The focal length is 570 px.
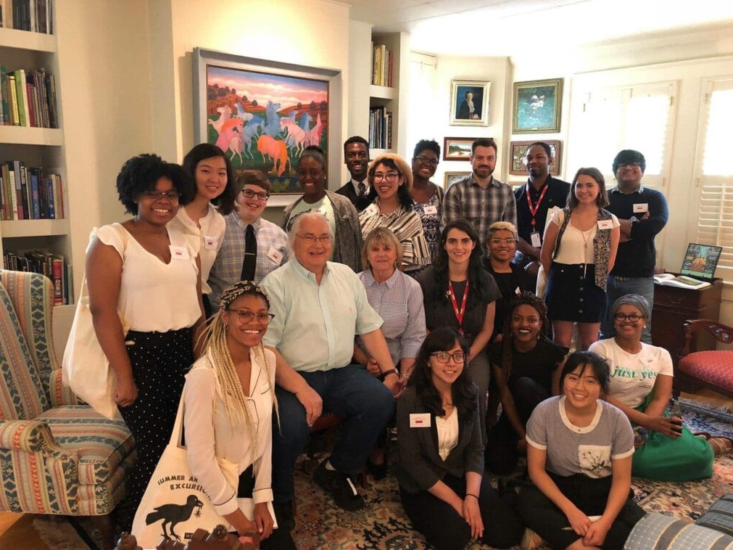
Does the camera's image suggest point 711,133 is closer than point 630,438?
No

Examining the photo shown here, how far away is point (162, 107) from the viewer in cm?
376

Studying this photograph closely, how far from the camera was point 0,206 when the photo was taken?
3.30 meters

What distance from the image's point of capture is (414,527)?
2.52 m

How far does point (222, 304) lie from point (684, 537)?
1798 mm

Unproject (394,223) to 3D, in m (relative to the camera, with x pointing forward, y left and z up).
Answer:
(3.41, -0.16, 0.30)

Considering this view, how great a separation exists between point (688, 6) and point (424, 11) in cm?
194

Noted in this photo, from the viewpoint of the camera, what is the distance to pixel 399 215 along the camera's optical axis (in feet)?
11.3

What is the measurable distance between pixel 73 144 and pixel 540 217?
3164 millimetres

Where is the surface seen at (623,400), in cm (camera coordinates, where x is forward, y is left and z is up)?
(304, -136, -67)

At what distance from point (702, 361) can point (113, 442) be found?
3479mm

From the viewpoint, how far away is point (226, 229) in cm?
290

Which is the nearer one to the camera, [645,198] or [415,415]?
[415,415]

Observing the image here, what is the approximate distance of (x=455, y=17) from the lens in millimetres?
4672

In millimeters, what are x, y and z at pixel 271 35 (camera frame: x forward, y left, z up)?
(4051, 671, 1687)

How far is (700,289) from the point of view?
4.56 meters

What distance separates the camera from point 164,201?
2.17 meters

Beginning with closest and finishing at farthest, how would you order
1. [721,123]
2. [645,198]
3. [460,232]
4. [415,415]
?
1. [415,415]
2. [460,232]
3. [645,198]
4. [721,123]

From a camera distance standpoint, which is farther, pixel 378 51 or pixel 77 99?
pixel 378 51

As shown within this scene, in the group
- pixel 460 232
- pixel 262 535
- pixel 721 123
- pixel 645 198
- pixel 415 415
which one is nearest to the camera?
pixel 262 535

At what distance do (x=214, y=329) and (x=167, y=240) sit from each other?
0.41 metres

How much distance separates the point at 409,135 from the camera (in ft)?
20.1

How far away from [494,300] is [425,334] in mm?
449
